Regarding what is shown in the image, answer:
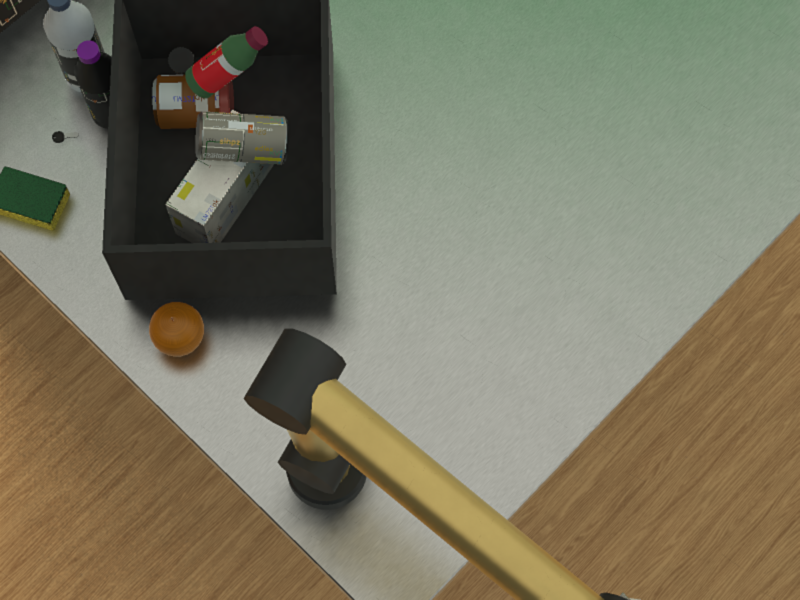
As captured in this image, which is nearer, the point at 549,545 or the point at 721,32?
the point at 721,32

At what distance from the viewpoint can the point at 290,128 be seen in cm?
215.6

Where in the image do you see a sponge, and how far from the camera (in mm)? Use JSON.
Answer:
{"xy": [32, 198], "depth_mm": 2084}

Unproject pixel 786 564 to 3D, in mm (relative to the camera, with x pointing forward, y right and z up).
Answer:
(2714, 721, -493)

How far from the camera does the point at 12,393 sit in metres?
2.834

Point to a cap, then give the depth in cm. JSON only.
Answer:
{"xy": [181, 60], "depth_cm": 209.8}

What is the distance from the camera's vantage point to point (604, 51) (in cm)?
220.7

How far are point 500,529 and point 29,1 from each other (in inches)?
54.57

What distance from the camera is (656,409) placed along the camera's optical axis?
282.2cm

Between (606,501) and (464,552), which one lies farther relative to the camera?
(606,501)

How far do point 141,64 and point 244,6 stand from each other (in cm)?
21.8

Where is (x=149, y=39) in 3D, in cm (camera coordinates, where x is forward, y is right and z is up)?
(214.8, -37.0, 38.5)

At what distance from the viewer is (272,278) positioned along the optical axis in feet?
6.566

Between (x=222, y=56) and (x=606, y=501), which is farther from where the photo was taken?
(x=606, y=501)

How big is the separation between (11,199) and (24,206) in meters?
0.023

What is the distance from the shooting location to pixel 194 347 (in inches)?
78.65

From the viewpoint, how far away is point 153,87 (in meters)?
2.098

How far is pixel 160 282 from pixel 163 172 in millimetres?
207

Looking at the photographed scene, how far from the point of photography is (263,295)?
6.758ft
